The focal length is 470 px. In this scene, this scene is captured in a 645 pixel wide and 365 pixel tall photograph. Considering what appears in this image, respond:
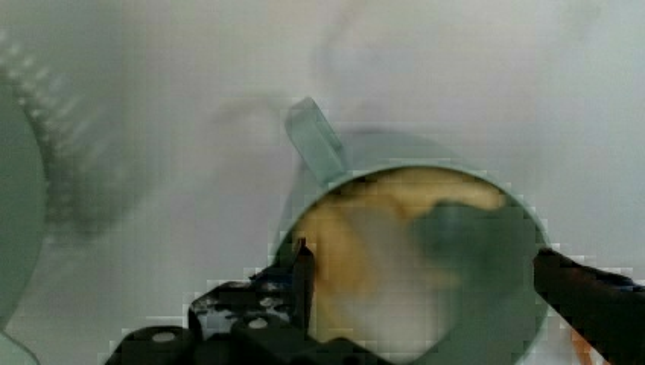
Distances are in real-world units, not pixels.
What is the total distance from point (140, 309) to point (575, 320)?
195mm

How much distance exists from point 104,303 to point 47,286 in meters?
0.03

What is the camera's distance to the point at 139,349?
0.304 ft

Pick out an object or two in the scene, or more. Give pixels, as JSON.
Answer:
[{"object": "mug", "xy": [487, 251]}, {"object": "banana", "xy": [341, 257]}]

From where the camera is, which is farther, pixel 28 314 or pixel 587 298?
pixel 28 314

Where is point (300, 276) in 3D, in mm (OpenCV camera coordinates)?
(-8, 28, 131)

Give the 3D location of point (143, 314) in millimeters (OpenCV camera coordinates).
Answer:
(-93, 68, 236)

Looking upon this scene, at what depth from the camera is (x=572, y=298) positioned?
0.469 ft

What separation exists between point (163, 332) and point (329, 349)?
3.7 centimetres

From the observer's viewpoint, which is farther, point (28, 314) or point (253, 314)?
point (28, 314)

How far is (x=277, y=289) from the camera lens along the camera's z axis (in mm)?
124

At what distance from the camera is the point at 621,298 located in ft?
0.40

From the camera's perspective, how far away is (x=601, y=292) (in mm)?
129

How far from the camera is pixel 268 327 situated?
100 mm

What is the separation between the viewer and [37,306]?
23.7 centimetres

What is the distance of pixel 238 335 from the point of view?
0.10 metres
